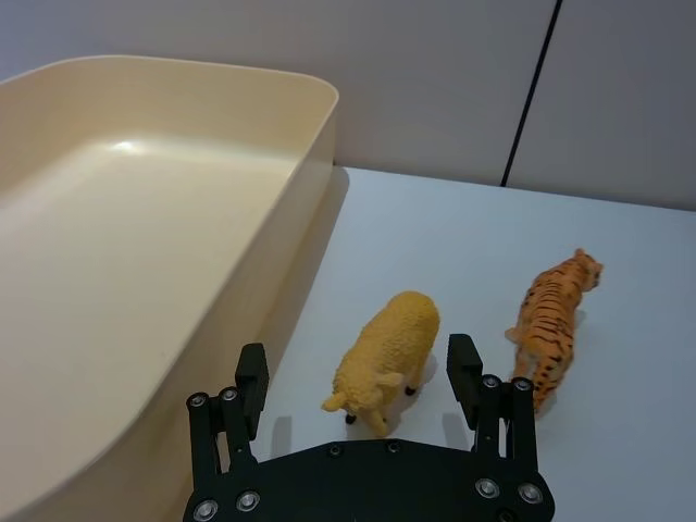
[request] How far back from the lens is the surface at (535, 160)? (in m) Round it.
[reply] I'd estimate 0.39 m.
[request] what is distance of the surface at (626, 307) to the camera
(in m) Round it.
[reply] Looks like 0.30 m.
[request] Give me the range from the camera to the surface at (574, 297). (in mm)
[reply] 213 mm from the camera.
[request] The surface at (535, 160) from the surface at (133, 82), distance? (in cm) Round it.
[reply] Looks like 37 cm.
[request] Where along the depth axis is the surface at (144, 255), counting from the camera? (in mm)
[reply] Looks like 311 mm.
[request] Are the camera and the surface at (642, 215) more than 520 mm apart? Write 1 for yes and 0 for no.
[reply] 0
